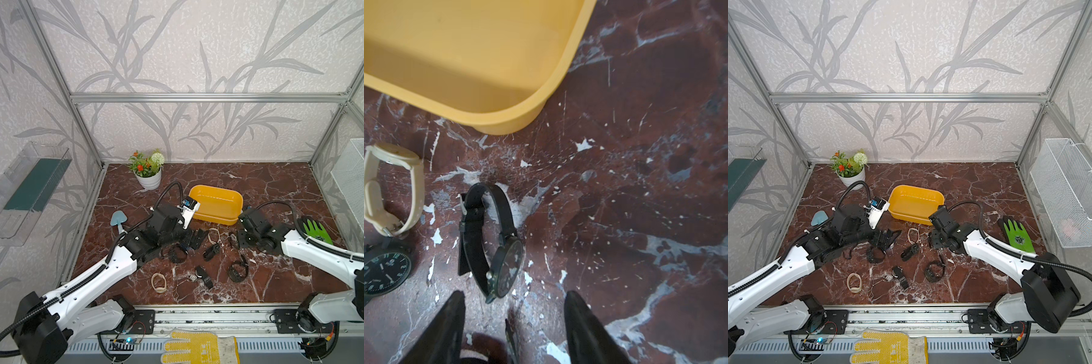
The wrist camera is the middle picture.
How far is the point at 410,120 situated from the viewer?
0.166m

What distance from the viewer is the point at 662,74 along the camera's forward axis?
0.183m

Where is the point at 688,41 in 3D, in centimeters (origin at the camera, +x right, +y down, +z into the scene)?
(11.2, -10.5, 18.6)

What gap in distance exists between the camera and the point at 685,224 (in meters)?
0.178

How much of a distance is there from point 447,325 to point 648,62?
214 mm

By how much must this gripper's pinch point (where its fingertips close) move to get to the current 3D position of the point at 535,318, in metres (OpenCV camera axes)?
(0.006, 0.051, 0.072)

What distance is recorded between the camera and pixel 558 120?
0.175m

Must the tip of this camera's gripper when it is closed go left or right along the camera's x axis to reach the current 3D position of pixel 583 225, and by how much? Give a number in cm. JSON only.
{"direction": "right", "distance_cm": 4.4}

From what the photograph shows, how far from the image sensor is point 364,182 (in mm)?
142

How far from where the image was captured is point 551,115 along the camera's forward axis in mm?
175

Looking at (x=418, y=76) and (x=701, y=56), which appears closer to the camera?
(x=418, y=76)

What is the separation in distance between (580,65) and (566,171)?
3.29 inches

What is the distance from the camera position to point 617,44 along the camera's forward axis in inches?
7.15

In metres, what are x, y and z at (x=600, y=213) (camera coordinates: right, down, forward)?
(0.042, 0.024, 0.174)

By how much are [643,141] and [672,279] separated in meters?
0.102

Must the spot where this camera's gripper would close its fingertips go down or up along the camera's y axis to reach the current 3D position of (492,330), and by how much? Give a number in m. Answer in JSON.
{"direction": "down", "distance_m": 0.062}

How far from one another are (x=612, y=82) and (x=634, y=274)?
144 mm

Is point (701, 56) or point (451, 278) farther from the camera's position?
point (701, 56)

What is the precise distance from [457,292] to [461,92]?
14.6 centimetres

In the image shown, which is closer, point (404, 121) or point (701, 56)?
point (404, 121)

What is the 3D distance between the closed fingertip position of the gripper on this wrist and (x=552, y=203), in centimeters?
8.7

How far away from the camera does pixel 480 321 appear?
0.530ft

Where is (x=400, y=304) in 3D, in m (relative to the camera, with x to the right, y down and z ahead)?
(-0.125, 0.099, 0.157)

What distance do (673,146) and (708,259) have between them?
0.277ft

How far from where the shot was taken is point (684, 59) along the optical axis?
18.5 cm
